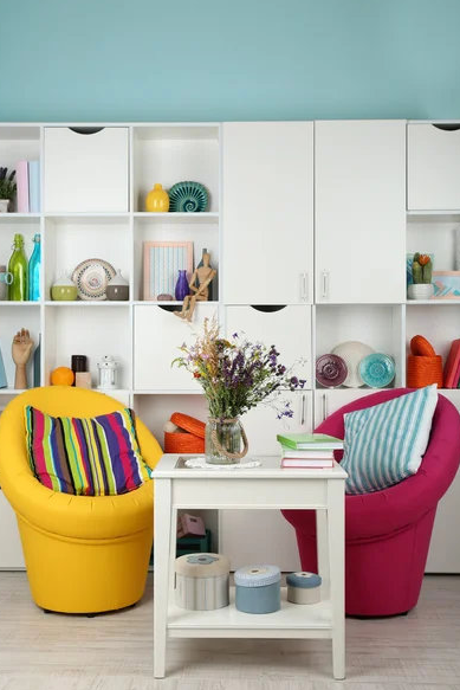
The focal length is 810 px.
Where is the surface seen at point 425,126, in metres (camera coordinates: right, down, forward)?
(0.95, -1.07, 3.97)

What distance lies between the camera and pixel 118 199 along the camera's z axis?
4.01m

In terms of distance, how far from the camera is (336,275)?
3950mm

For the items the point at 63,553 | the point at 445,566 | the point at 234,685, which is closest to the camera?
the point at 234,685

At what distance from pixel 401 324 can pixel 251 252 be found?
81 centimetres

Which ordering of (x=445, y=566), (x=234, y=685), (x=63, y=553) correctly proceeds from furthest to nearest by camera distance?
(x=445, y=566), (x=63, y=553), (x=234, y=685)

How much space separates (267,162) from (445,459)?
5.49 feet

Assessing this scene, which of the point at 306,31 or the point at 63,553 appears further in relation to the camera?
the point at 306,31

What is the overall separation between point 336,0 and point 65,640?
3.37m

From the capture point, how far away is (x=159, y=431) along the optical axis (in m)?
4.29

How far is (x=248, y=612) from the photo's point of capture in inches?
110

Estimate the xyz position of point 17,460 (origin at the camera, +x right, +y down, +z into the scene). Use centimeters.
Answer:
(-87, 47, 333)

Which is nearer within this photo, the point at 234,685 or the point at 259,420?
the point at 234,685

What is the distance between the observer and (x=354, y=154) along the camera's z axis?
396 centimetres

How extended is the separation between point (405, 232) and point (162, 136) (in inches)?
52.4

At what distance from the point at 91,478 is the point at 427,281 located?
6.21 ft

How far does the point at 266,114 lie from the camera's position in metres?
4.27

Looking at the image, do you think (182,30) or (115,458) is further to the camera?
(182,30)

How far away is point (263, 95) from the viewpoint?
14.0 ft

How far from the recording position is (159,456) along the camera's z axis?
370 centimetres

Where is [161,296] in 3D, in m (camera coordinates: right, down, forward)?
(-0.34, -0.24, 4.06)

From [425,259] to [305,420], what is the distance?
0.99 m

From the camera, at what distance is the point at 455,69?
14.1 feet
